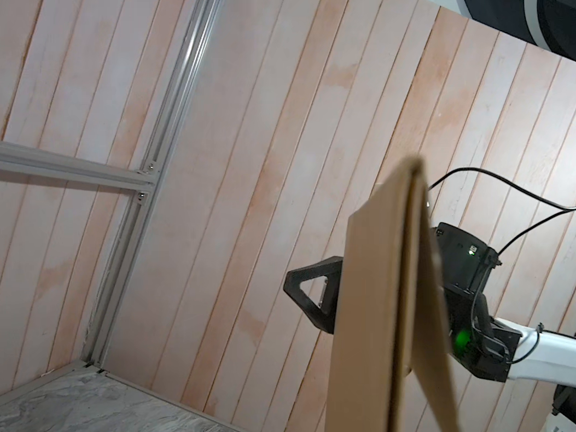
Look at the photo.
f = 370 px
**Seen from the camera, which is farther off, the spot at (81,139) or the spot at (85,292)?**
spot at (85,292)

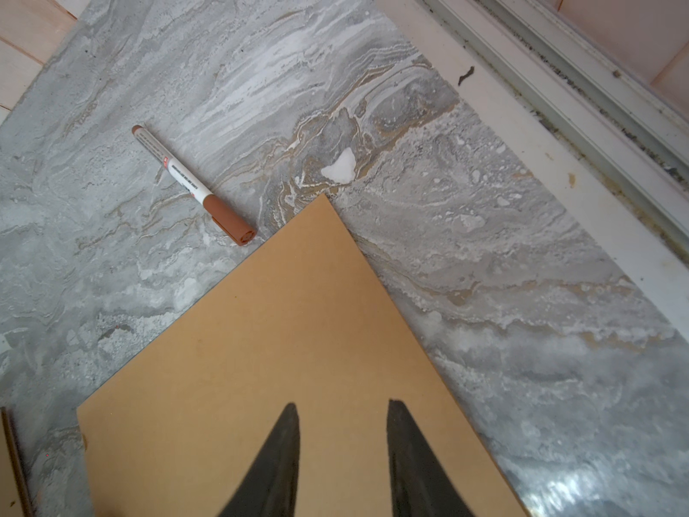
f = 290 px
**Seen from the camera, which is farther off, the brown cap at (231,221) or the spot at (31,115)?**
spot at (31,115)

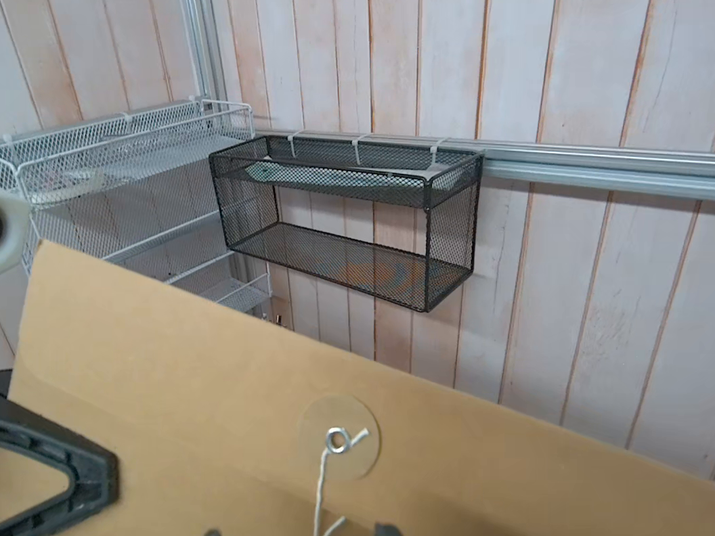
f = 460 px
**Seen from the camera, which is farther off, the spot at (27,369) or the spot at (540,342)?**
spot at (540,342)

